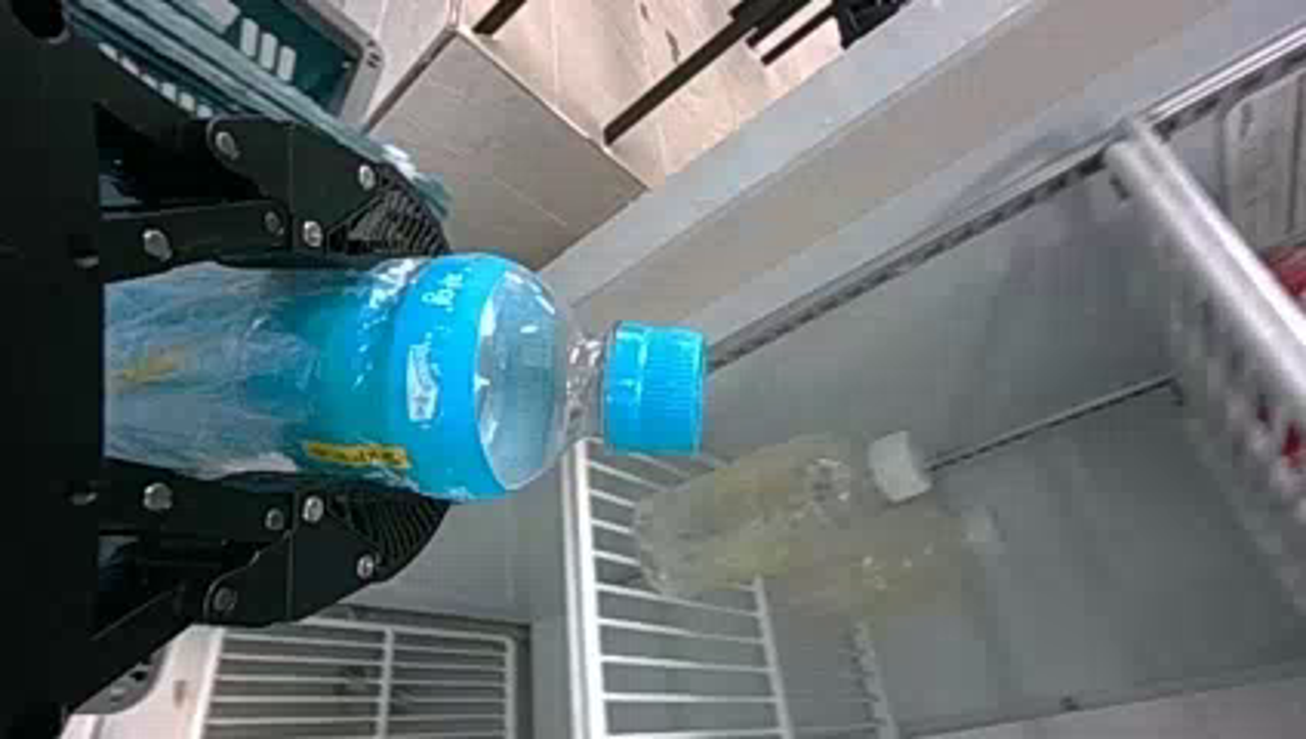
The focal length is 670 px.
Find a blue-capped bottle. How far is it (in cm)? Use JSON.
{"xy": [414, 377], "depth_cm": 14.2}
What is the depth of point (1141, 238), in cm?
33.3
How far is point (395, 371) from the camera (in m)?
0.141
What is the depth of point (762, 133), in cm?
28.7
